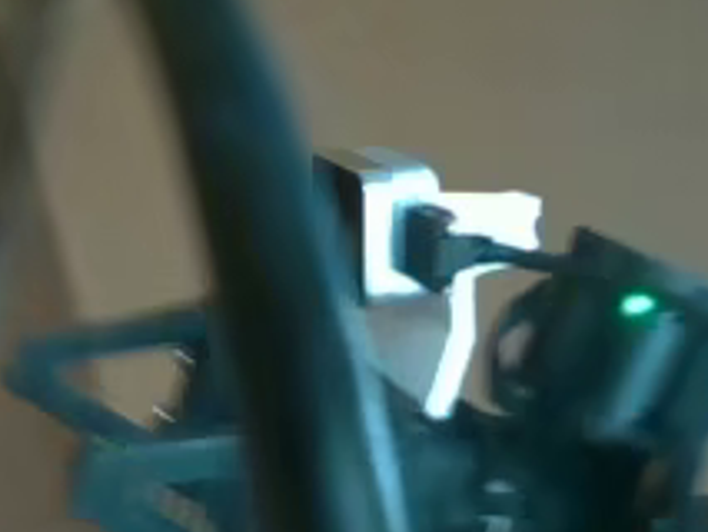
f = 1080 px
Nearer to camera: the surface at x=157, y=457, or the surface at x=141, y=300? Use a full sentence. Between the surface at x=141, y=300 and the surface at x=157, y=457, the nearer to the camera turns out to be the surface at x=157, y=457.
Nearer to camera: the surface at x=599, y=4, or the surface at x=423, y=403? Use a full sentence. Between the surface at x=423, y=403 and the surface at x=599, y=4, the nearer to the camera turns out to be the surface at x=423, y=403.
Nearer to camera: the surface at x=58, y=31, or the surface at x=696, y=118? Use a full sentence. Between the surface at x=696, y=118 and the surface at x=58, y=31, the nearer to the camera turns out to be the surface at x=696, y=118.
what is distance of the surface at x=108, y=91 to the camera
(Unit: mm) Use a full sentence. Along the camera's viewing axis, the surface at x=108, y=91 is 990 mm out.
what is distance between the surface at x=696, y=118 and the surface at x=141, y=300
(Unit: mm) Use a full sentence. As the crow flies, the surface at x=696, y=118 to the surface at x=141, y=300 is 509 mm.
